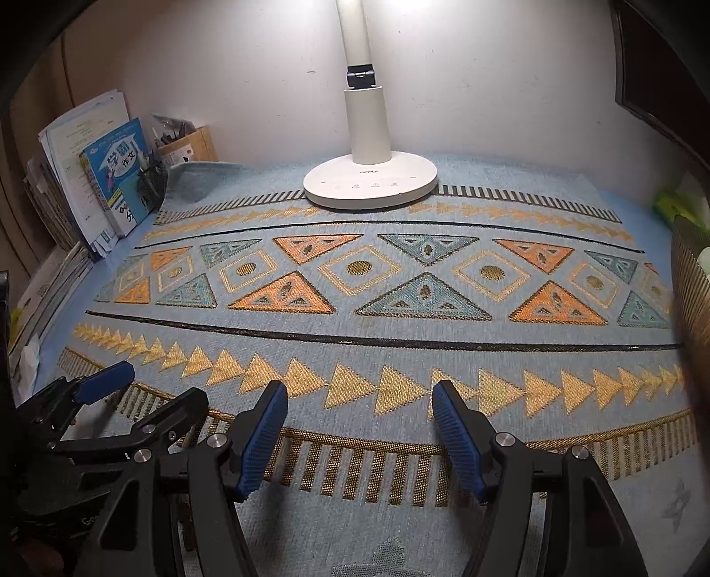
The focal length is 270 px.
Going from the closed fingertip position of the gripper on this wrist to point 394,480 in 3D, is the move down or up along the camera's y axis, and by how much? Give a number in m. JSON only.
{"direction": "down", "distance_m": 0.036}

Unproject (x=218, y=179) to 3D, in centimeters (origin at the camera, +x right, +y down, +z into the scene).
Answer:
(-21.9, -21.3, 35.1)

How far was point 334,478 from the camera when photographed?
4.25 inches

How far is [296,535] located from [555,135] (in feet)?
1.61

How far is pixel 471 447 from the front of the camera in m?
0.07

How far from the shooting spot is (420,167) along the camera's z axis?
272 millimetres

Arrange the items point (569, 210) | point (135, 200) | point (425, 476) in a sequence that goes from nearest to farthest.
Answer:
point (425, 476) < point (569, 210) < point (135, 200)

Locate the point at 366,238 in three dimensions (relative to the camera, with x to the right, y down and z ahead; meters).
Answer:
(0.007, -0.063, 0.218)

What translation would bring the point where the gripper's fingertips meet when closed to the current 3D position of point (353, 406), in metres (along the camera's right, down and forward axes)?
(-0.003, 0.009, 0.001)

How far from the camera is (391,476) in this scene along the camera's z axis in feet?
0.35

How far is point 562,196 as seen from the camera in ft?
0.80

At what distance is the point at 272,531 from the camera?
9.2 cm

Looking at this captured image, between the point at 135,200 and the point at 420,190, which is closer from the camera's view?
the point at 420,190

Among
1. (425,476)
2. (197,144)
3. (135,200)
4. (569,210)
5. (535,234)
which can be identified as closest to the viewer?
(425,476)

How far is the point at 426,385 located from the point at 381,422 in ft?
0.10

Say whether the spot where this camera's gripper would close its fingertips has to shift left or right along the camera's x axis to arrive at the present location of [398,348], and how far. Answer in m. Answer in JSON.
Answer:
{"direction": "right", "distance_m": 0.021}

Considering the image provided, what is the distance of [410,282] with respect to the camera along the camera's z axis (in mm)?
180

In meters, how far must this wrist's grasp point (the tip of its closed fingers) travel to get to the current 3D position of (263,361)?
0.06

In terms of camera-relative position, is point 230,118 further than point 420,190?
Yes

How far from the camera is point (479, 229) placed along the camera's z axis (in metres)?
0.21

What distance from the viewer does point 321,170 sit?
29.7 cm

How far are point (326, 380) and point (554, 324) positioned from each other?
0.473ft

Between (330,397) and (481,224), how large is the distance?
192 millimetres

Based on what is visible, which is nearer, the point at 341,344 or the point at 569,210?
the point at 341,344

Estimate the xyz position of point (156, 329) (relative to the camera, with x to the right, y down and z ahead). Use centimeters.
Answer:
(-17.1, 1.2, 18.6)

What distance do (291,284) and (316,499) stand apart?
14.3 centimetres

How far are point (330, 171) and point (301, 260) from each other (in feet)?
0.49
